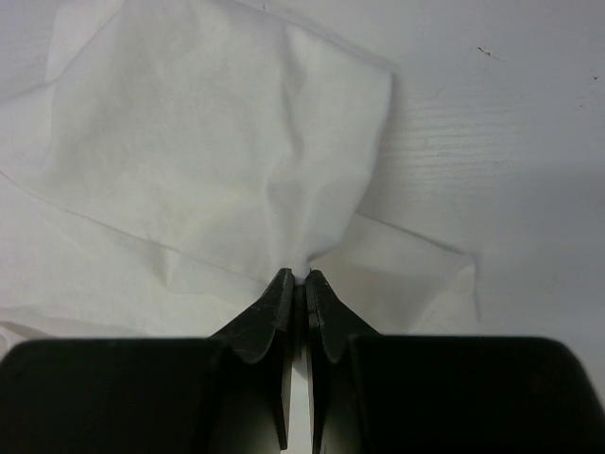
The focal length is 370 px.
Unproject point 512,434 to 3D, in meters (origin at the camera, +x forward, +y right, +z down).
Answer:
(0.028, 0.016, 0.016)

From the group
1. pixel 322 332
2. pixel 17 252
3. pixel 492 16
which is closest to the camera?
pixel 322 332

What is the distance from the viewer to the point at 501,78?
0.543 feet

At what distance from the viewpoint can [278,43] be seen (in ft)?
0.559

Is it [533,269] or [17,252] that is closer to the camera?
[533,269]

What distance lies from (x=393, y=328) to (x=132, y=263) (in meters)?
0.151

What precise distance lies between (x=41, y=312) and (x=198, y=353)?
0.251 metres

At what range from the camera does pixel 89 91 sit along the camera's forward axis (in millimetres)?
179

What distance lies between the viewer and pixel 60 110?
18.3 centimetres

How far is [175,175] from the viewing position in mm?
191

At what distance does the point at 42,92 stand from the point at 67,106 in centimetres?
2.9

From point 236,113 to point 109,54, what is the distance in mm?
65

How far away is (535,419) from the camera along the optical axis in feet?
0.095

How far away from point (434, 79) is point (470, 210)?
64 mm

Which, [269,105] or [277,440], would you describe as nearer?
[277,440]

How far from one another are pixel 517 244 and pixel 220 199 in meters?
0.149

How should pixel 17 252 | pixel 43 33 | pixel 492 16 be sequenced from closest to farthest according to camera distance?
pixel 492 16 < pixel 43 33 < pixel 17 252

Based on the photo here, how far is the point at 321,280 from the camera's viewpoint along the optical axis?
0.128m

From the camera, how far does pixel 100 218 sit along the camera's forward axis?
206 millimetres

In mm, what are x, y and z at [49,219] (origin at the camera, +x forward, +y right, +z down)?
(215, -146, -3)

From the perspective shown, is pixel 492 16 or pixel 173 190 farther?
pixel 173 190

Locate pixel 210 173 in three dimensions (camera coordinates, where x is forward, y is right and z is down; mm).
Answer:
(189, -45, -26)

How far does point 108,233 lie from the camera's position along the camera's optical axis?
0.691ft
